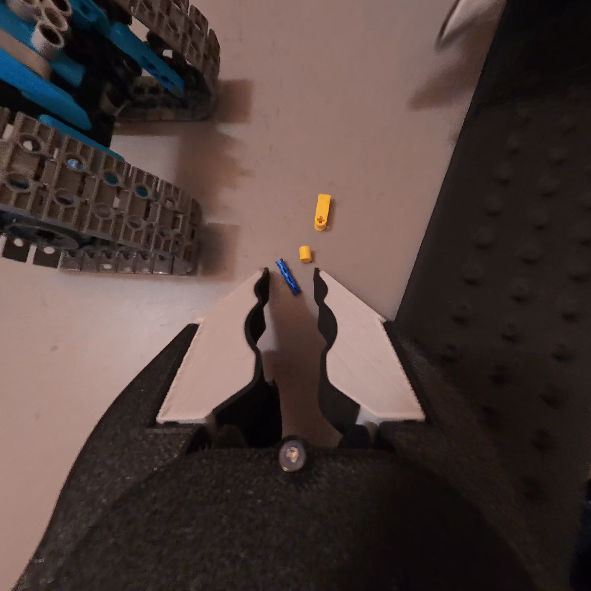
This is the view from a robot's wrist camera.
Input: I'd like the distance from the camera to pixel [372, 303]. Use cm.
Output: 15.0cm
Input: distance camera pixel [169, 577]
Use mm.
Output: 37mm
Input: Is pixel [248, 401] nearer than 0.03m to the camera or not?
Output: no
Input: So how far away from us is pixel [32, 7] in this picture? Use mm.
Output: 90mm
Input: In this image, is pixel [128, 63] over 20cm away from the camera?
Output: no
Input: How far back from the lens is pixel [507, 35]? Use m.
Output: 0.166m
